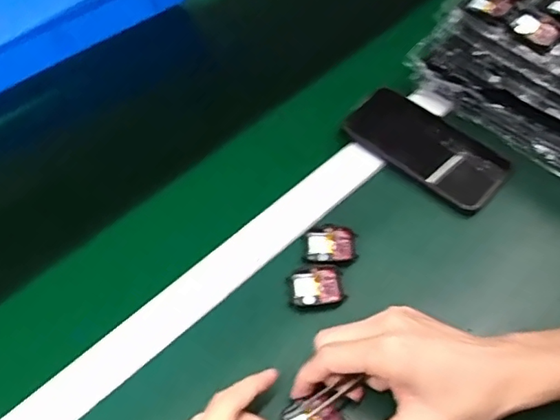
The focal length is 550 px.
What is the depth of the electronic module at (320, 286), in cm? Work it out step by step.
Opposite edges: (290, 286), (342, 286)
Physical span across the view ≈ 4.4 cm
Apparent span = 342 - 290 = 52 px
Distance = focal length · physical span / apparent span = 550 · 4.4 / 52 = 46.5 cm
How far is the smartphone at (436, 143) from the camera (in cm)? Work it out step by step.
Opposite edges: (360, 106), (495, 194)
Physical span across the view ≈ 15.7 cm
Apparent span = √((495 - 360)² + (194 - 106)²) = 161 px
Distance = focal length · physical span / apparent span = 550 · 15.7 / 161 = 53.6 cm
